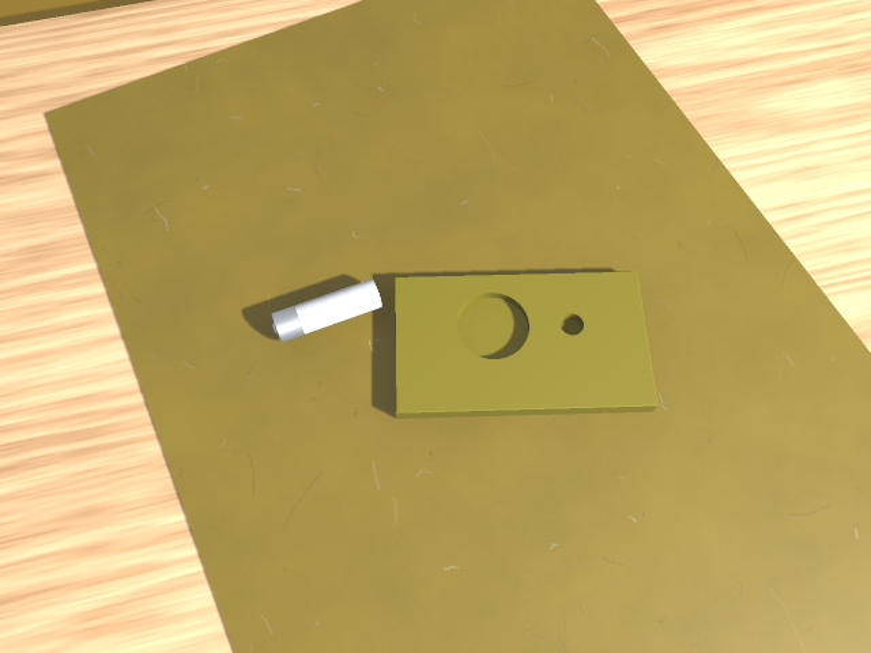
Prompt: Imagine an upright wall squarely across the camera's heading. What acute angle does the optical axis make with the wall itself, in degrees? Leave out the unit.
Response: 24

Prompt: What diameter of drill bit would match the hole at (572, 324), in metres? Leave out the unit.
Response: 0.01

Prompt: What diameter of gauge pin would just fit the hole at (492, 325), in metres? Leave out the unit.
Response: 0.03

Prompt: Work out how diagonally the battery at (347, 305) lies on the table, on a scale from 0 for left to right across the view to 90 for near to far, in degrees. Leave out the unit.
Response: 22

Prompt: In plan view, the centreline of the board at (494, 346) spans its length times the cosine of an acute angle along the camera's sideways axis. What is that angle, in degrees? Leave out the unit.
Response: 2

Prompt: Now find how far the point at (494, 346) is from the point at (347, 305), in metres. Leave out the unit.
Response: 0.07

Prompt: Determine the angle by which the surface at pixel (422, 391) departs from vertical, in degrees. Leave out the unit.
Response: 90

